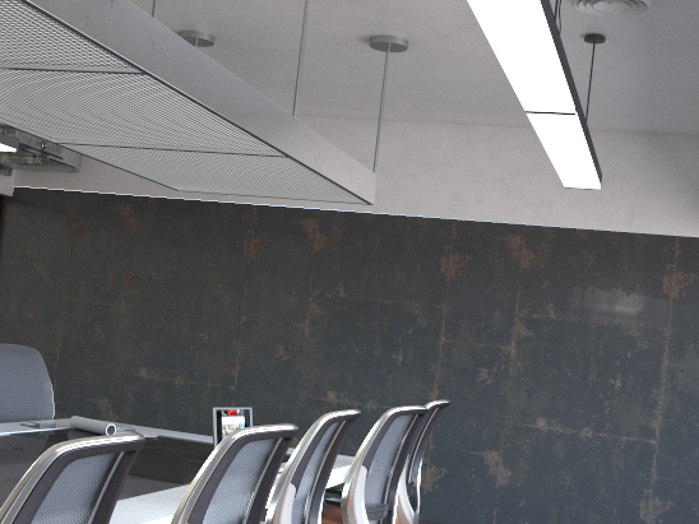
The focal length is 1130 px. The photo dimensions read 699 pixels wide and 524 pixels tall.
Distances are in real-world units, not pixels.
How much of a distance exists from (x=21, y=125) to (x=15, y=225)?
530 cm

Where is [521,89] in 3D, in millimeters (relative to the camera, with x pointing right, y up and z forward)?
(658, 661, 4410)

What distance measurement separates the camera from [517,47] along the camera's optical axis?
151 inches

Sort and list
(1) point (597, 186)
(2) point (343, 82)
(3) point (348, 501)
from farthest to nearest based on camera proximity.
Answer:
(2) point (343, 82) → (1) point (597, 186) → (3) point (348, 501)

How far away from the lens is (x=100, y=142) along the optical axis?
592 cm

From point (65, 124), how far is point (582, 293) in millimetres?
5095

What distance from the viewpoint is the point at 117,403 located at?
1028 cm

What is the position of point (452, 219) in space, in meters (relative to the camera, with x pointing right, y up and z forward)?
(0.87, 0.35, 9.63)

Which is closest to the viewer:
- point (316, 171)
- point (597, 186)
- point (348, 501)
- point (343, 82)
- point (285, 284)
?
point (348, 501)

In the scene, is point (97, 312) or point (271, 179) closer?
point (271, 179)

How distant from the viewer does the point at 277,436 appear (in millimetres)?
3097

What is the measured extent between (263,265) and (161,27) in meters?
5.98

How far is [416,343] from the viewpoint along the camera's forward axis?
9.60 m

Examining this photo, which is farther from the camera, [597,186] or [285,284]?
[285,284]

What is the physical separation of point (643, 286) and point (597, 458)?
4.69 feet

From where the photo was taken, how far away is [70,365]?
411 inches

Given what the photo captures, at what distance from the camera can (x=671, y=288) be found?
9106mm

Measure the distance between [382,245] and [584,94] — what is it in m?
2.35

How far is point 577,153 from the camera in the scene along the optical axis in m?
5.60

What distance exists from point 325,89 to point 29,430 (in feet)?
13.1

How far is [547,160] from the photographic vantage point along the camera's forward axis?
9.46 meters

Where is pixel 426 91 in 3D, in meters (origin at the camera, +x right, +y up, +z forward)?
(0.58, 1.28, 8.60)

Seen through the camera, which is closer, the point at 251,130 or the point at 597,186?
the point at 251,130
